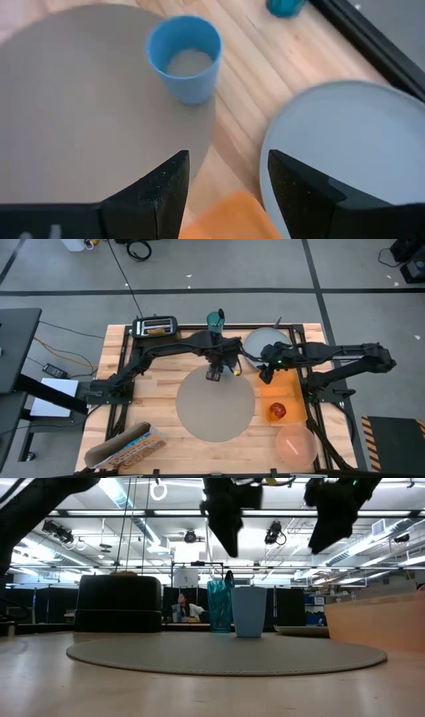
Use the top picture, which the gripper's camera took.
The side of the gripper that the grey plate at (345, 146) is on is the right.
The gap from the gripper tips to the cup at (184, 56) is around 10.4 in.
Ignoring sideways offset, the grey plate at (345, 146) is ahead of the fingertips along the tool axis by 6.8 in.
